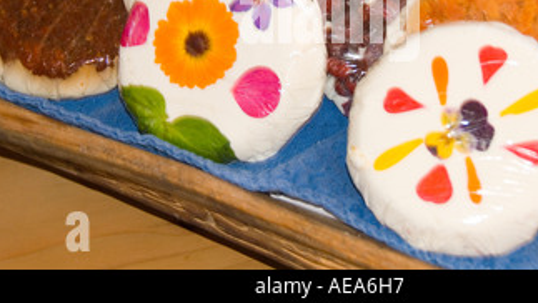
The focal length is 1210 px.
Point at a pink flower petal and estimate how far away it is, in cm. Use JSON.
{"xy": [257, 92], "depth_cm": 60.2}
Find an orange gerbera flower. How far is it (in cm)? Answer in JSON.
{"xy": [195, 42], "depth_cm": 61.5}
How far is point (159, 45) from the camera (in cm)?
62.1
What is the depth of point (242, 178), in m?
0.582
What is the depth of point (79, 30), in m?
0.665
